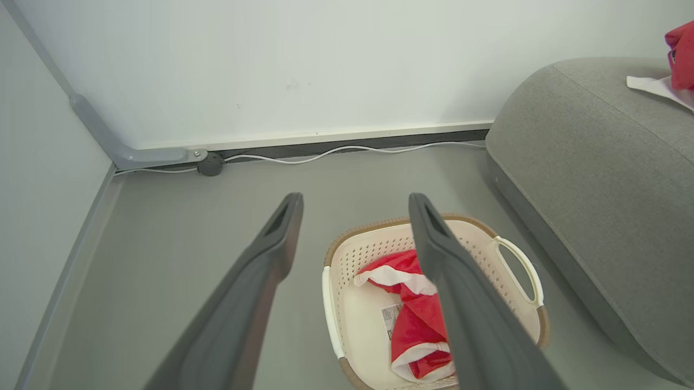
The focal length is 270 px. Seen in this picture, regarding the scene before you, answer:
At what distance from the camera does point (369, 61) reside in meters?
0.544

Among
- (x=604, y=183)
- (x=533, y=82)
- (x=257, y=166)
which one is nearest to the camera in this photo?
(x=604, y=183)

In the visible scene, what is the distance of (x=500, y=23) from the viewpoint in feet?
1.760

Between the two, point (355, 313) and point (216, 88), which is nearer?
point (355, 313)

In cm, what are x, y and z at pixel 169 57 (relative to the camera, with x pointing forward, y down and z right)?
(45.4, -23.1, -31.3)

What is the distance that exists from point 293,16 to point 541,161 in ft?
1.659

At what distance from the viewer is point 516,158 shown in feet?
1.685

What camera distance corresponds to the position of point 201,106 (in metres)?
0.535

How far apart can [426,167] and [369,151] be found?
15.2 centimetres

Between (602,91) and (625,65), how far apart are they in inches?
4.04

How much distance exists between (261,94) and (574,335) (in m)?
0.719

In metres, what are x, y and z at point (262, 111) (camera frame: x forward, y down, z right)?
(0.576, -0.168, -0.183)

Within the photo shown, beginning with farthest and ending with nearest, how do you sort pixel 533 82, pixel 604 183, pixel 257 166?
1. pixel 257 166
2. pixel 533 82
3. pixel 604 183

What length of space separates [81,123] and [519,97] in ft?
2.703

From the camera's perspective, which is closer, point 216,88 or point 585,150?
point 585,150

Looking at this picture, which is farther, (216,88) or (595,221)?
(216,88)

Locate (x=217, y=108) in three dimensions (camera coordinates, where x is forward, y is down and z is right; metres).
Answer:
(0.547, -0.166, -0.269)

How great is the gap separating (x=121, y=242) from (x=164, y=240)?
8.0 centimetres

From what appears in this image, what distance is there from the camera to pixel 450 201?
609 mm

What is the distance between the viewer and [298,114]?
0.602m

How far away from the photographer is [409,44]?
534 millimetres

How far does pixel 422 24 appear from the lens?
0.510m

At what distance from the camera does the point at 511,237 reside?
0.546 metres
